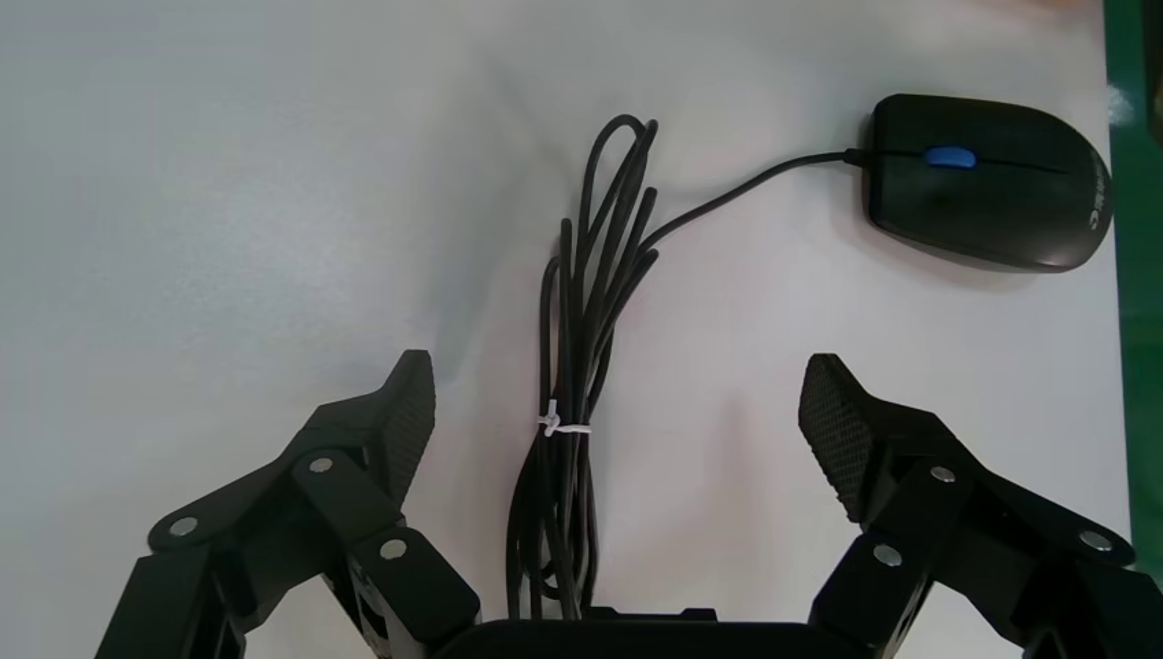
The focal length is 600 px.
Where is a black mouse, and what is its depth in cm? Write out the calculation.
Position in the image: (988, 199)
Edges: (973, 258), (1004, 103)
Size in the image = sqrt((1004 - 973)^2 + (258 - 103)^2) = 158 px
Real size: about 5.8 cm
Distance from the camera = focal length * real size / size in the image = 600 * 5.8 / 158 = 22.0 cm
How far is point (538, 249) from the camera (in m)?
0.182
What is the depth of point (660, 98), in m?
0.195
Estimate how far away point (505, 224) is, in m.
0.179
